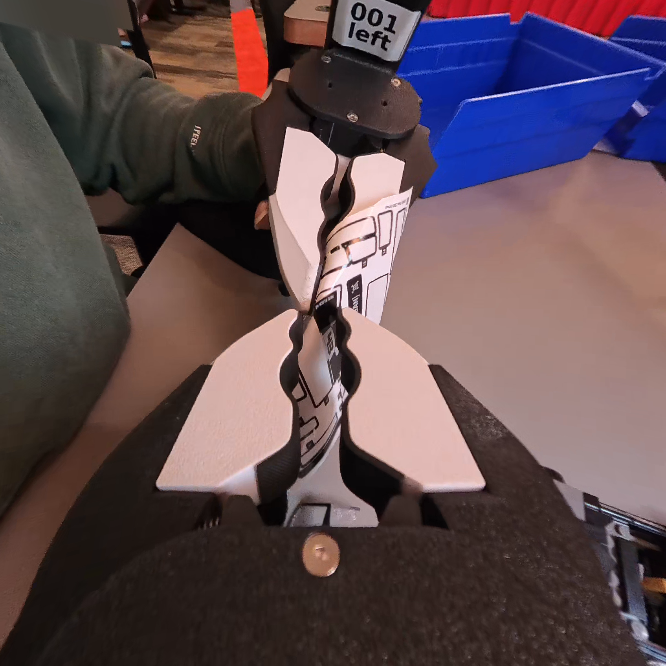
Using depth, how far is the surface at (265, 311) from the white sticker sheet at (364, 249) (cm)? Roughly 14.2 cm.
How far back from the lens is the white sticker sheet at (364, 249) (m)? Roughly 0.141 m.
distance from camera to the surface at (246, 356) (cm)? Roughly 9.8 cm.
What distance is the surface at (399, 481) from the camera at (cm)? Roughly 6.5 cm.
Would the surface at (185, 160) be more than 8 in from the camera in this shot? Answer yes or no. Yes.
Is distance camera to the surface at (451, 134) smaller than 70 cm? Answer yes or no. Yes.
